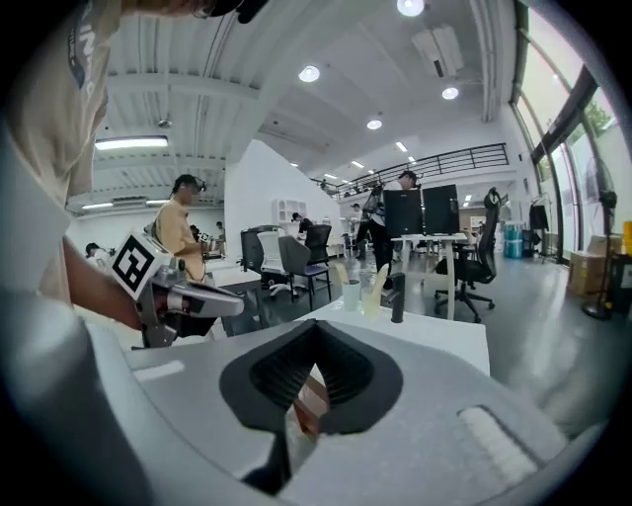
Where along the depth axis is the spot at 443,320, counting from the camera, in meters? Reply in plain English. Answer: The spot at 443,320 appears at a camera distance of 0.4 m.
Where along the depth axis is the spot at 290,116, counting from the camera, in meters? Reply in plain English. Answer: The spot at 290,116 appears at a camera distance of 4.3 m.
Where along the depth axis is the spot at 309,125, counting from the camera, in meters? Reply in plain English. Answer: The spot at 309,125 appears at a camera distance of 4.8 m.
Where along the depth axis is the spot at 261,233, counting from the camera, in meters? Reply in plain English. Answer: The spot at 261,233 appears at a camera distance of 1.8 m.
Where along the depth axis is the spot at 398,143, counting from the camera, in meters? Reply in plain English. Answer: The spot at 398,143 appears at a camera distance of 4.7 m.
